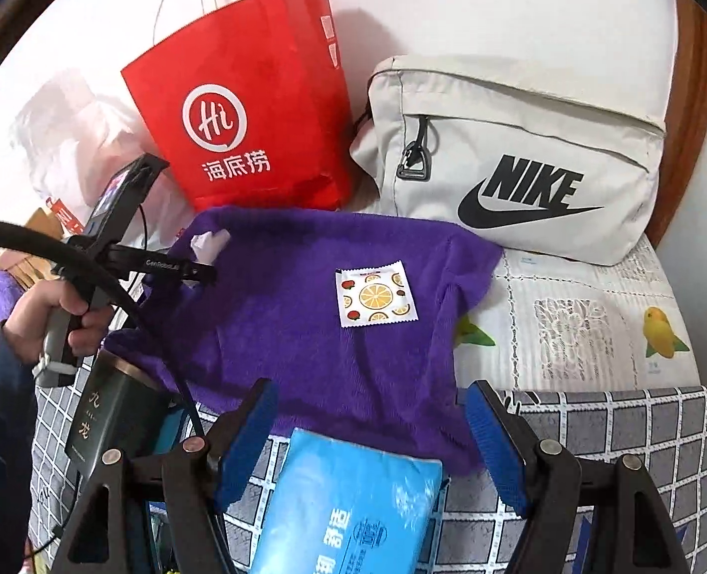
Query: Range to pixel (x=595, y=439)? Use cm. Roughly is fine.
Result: 15 centimeters
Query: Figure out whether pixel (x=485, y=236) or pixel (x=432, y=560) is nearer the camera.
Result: pixel (x=432, y=560)
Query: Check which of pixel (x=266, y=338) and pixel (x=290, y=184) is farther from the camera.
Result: pixel (x=290, y=184)
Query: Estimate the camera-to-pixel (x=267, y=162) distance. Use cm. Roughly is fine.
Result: 31 centimeters
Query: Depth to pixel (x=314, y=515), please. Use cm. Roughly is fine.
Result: 13 centimeters
